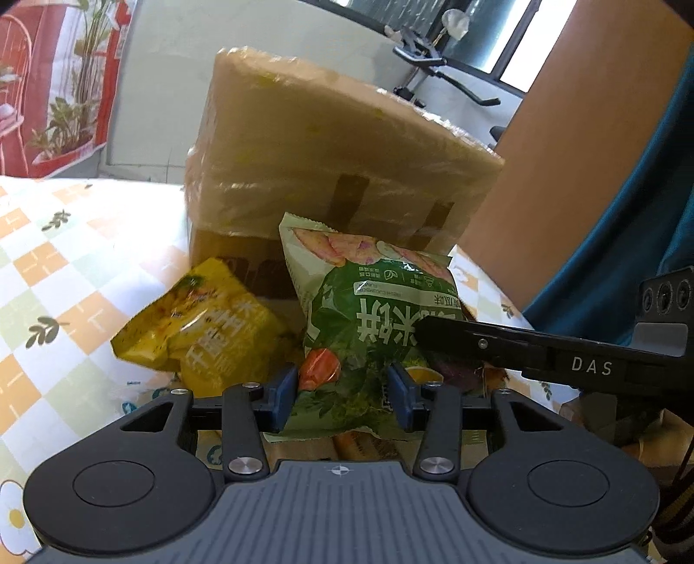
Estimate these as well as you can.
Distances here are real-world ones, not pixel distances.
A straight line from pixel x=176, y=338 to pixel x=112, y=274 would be 155 mm long.
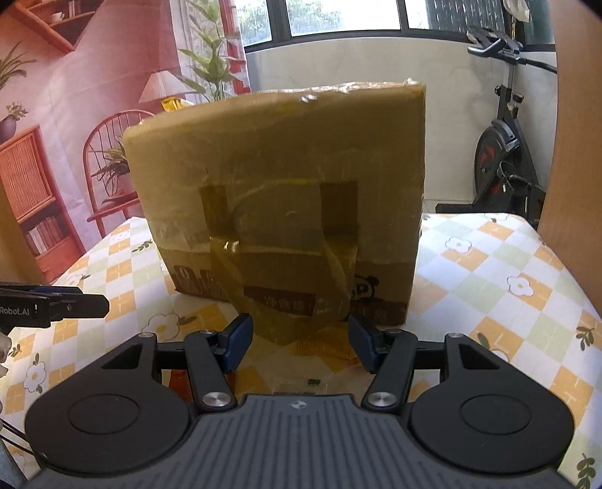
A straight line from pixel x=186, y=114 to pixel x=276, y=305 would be 204 mm long.
